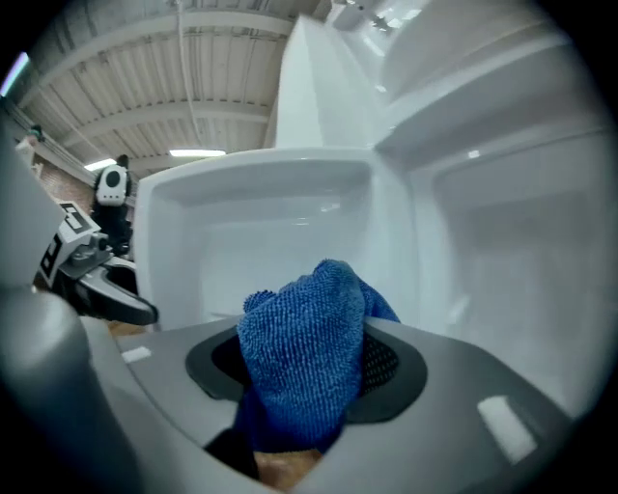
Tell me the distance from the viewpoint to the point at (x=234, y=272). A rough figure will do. ~156 millimetres.
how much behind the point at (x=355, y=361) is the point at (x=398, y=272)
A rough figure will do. ~50 millimetres.
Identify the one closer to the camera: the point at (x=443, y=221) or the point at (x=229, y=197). The point at (x=443, y=221).
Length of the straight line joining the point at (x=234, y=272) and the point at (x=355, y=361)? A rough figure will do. ~147 millimetres.
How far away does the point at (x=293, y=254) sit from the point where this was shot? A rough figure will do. ~156 millimetres.
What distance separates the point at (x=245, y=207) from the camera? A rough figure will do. ~160 millimetres.
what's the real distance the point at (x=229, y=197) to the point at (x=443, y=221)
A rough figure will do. ~224 millimetres.
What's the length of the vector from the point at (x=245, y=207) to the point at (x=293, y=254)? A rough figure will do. ~77 millimetres.
